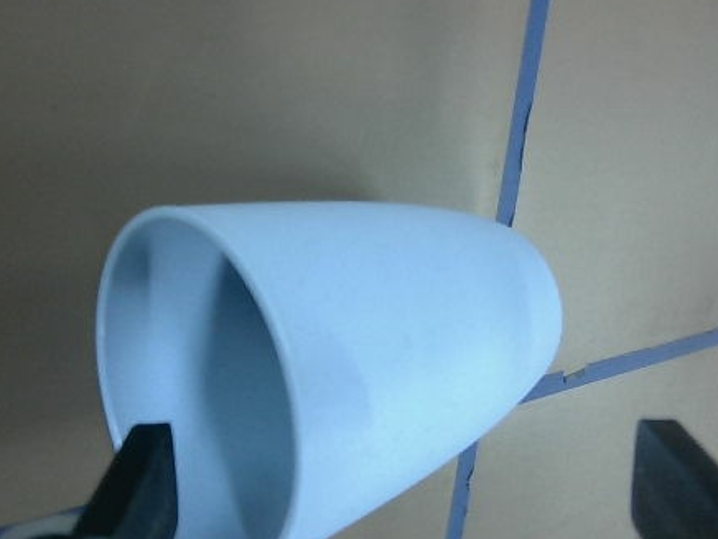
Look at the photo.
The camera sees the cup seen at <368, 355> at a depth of 14.8 cm.
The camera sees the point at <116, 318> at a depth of 17.5 cm.
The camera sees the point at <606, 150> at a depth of 30.3 cm.
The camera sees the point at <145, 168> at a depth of 18.7 cm.
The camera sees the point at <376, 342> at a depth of 15.0 cm.
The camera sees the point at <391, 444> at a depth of 15.5 cm.
